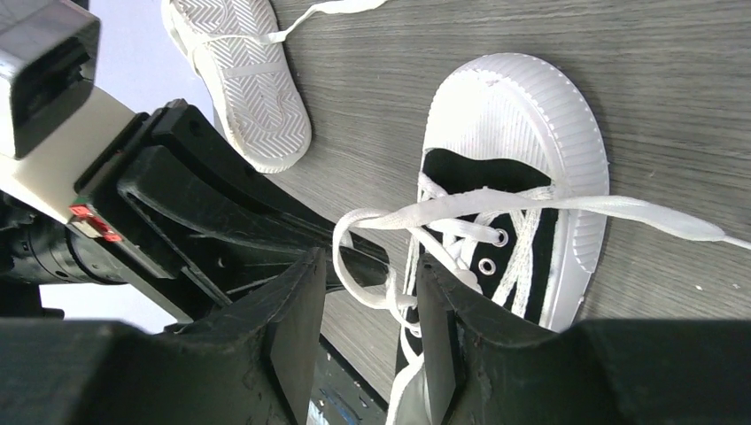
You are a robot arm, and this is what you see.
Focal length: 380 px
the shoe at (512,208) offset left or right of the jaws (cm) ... 6.3 to the right
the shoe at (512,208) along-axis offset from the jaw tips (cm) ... 2.8
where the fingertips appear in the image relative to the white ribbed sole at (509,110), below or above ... below
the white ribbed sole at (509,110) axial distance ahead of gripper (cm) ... 6.2
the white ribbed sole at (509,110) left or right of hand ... right
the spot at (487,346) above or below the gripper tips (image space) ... below
